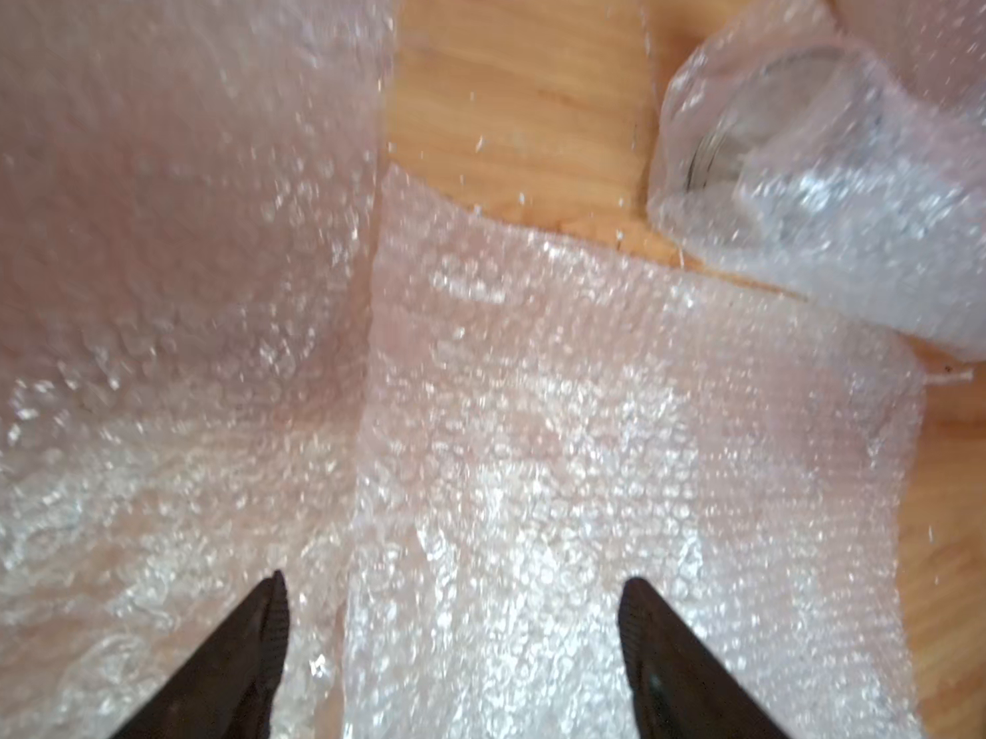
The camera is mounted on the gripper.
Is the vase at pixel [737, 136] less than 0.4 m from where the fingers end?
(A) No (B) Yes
B
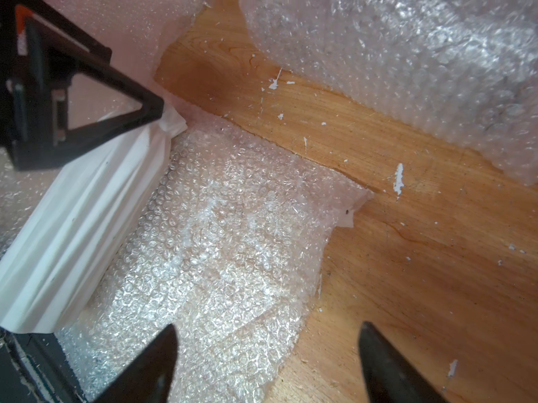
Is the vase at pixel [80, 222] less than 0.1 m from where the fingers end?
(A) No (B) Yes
A
